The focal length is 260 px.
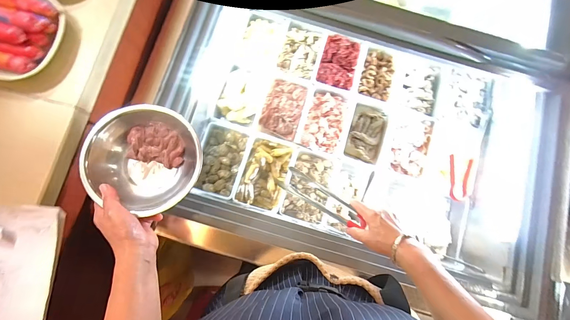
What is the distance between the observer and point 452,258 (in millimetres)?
690

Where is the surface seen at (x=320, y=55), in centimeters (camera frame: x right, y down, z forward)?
(10.5, -30.6, 76.8)

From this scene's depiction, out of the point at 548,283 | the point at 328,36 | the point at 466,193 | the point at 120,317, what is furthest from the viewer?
the point at 328,36

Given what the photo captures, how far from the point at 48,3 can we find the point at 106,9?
2.83 inches

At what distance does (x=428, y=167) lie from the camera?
0.754 metres

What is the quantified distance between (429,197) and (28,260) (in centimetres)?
88.7

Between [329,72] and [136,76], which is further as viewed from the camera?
[329,72]

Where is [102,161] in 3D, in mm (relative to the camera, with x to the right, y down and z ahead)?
(-277, 2, 397)

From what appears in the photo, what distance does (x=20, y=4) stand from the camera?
38.0cm

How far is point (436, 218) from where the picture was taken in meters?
0.750

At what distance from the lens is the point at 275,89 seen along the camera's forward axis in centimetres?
77.0

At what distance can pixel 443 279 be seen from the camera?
35.3 centimetres

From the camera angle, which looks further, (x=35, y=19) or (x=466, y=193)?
(x=466, y=193)

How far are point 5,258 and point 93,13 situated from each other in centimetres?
37.8

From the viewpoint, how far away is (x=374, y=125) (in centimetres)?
78.6

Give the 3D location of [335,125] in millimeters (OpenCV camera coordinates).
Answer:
(144, -98, 743)

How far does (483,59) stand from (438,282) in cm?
50.6

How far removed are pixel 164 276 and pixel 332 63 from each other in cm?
79.8

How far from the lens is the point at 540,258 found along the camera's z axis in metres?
0.512

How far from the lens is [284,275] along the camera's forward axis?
0.393 metres

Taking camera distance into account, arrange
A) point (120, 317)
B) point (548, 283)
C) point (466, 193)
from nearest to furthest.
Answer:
point (120, 317), point (548, 283), point (466, 193)

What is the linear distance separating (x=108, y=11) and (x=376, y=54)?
2.298ft

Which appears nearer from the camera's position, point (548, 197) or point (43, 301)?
point (43, 301)
